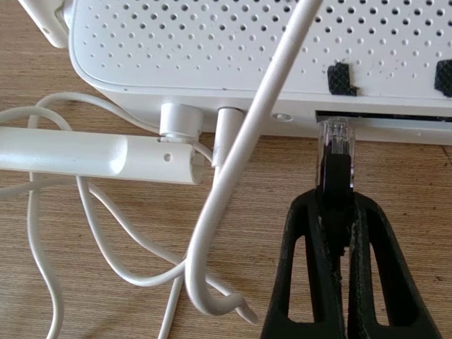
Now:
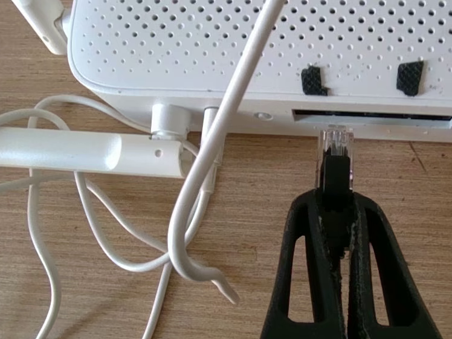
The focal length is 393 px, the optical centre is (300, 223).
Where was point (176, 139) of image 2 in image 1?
[186, 141]
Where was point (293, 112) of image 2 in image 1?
[317, 113]
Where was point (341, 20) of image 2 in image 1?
[372, 11]
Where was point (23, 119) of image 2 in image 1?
[22, 118]
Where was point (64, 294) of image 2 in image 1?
[67, 307]
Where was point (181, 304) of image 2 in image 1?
[193, 320]
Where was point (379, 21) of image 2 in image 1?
[416, 12]
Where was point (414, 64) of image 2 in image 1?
out of view
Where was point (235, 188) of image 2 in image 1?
[252, 195]
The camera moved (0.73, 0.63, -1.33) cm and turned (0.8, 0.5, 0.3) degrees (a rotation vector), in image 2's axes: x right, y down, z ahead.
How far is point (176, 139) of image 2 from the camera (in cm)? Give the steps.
Match in image 1: (186, 141)
Lens distortion: small
Corrected for the turn = (186, 141) rotated by (-0.8, -0.5, -0.3) degrees = (182, 147)
Disparity in y = 147 - 139 = 8 px, too small to triangulate
Estimated depth ~ 15.7 cm
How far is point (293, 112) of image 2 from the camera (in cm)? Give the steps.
Match in image 1: (317, 113)
Lens distortion: small
Corrected for the turn = (317, 113) rotated by (-0.8, -0.5, -0.3) degrees = (313, 119)
Disparity in x = 313 - 293 = 20 px
Pixels from centre = 313 - 300 = 13 px
Depth = (focal length * move right - pixels from centre * move ahead) / disparity = (393 * 0.73 - 13 * (-1.33)) / 20 = (286.89 - (-17.29)) / 20 = 304.18 / 20 = 15.2 cm
